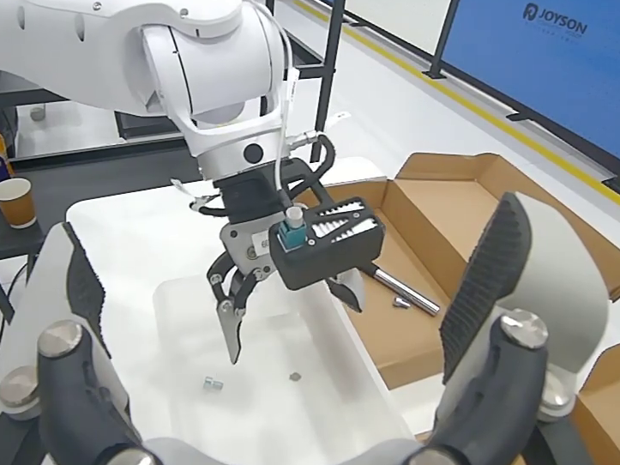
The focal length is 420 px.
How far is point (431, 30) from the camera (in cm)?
253.0
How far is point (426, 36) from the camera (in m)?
2.572
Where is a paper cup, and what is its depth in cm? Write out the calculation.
Pixel: (9, 195)
Opposite edges: (9, 178), (16, 227)
Size in pixels = √((16 - 9)² + (227 - 178)²) = 49 px
Real size ≈ 9.7 cm
Distance = focal length · real size / size in pixels = 420 · 9.7 / 49 = 83.1 cm
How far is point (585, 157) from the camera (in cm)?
197.4
